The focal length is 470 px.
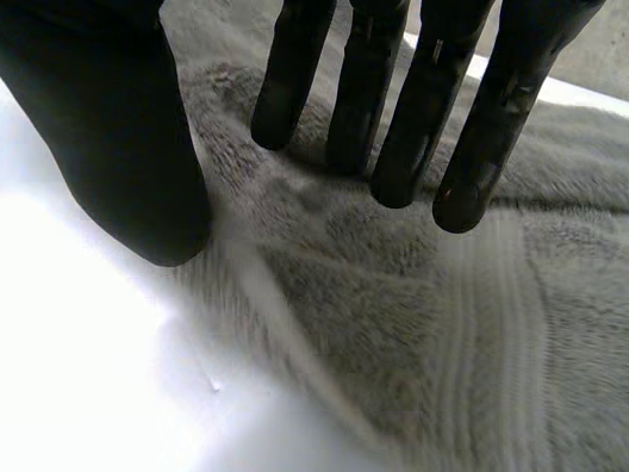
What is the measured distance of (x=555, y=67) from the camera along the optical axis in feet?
1.950

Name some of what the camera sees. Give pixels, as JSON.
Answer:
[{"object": "towel", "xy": [440, 324]}]

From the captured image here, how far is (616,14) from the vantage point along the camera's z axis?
0.539 metres

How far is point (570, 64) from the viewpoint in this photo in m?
0.584

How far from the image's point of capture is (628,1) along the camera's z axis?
52.9cm
